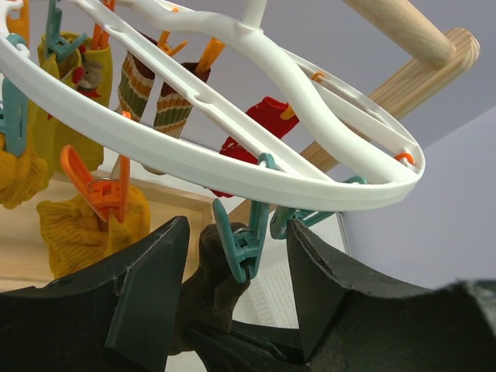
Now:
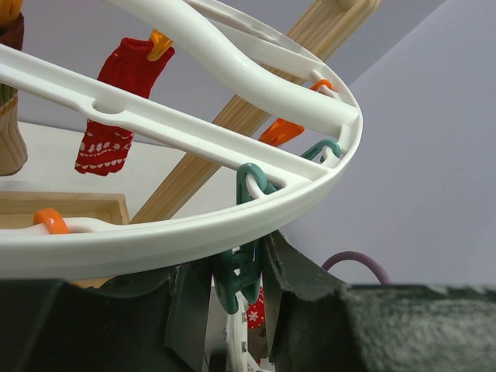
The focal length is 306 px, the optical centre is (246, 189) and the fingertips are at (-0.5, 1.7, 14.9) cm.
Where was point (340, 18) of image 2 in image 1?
[432, 75]
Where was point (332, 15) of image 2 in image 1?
[426, 72]
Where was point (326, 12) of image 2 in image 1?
[420, 69]
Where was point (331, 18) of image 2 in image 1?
[424, 74]
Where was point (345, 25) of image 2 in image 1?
[436, 81]
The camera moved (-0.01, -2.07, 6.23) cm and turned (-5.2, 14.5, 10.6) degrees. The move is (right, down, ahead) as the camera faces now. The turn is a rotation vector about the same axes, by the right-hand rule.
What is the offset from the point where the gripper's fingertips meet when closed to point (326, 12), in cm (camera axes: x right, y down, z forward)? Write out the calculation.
In image 1: (420, 69)
Lens distortion: small, but the point shifts too little to triangulate reliably
Estimated depth ≈ 25.2 cm
Right of the camera ≈ 6.7 cm
Down from the camera ≈ -14.8 cm
Offset = (right, down, depth) - fingertips = (6.7, -14.8, 25.2) - (-0.5, 1.7, 14.9) = (7.2, -16.5, 10.3) cm
If I closed now, would that point be between the fingertips? no
